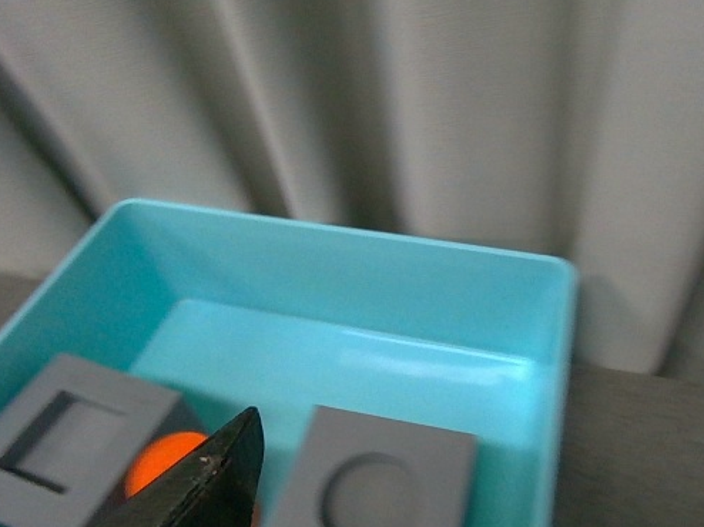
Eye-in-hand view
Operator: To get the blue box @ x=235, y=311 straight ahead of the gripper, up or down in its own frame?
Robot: down
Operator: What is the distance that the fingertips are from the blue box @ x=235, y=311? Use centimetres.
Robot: 40
